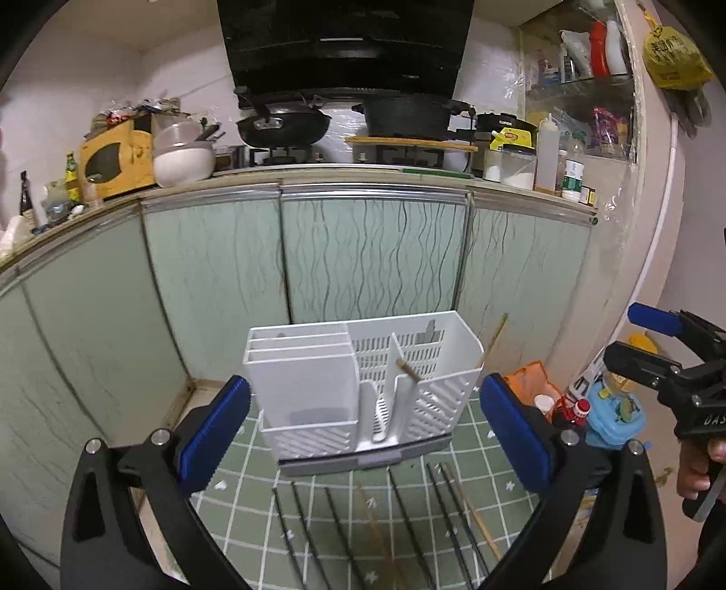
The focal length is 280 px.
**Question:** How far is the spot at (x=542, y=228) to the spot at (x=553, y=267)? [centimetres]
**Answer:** ~13.0 cm

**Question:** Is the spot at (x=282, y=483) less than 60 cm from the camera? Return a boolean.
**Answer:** True

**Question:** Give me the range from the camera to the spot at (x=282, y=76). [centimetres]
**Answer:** ~79.3 cm

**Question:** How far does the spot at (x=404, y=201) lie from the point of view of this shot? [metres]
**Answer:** ~0.608 m

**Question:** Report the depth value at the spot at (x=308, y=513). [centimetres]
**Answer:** ~25.8 cm

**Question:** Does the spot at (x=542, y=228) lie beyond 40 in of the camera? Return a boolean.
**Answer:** False

